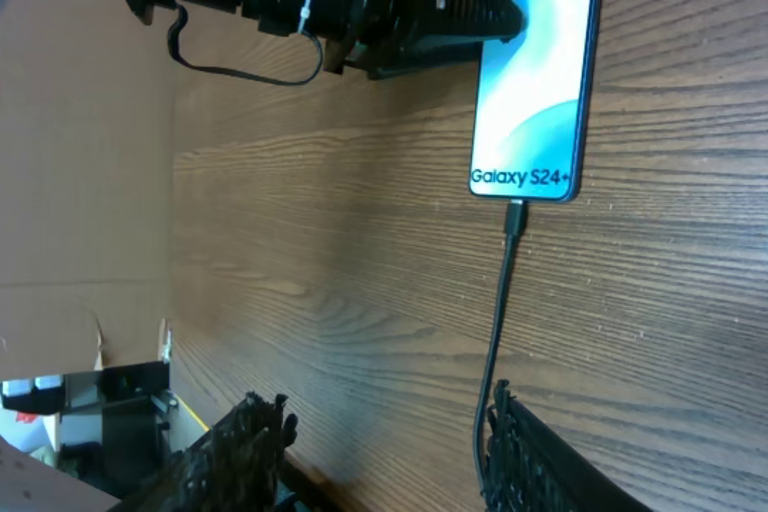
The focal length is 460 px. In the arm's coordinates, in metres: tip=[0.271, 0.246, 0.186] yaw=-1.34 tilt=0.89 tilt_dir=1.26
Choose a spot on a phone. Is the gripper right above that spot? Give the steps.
Phone: pixel (535, 68)
Where the gripper would land: (679, 322)
Gap right in the image ≈ -0.078 m
Gap up in the image ≈ 0.146 m
Image right, in the arm's axes = (cos(yaw), sin(yaw)) = (cos(-1.34), sin(-1.34)) = (0.229, -0.973)
Image up, in the arm's axes = (-sin(yaw), cos(yaw)) = (0.973, 0.229)
Move = gap right * image right + gap up * image up = -0.078 * (0.229, -0.973) + 0.146 * (0.973, 0.229) = (0.124, 0.109) m
Goal = tip + move = (0.271, 0.246) + (0.124, 0.109) = (0.395, 0.355) m
Distance to move = sqrt(0.124^2 + 0.109^2) = 0.165 m
Lined up (within 0.02 m)? 0.165 >= 0.02, so no
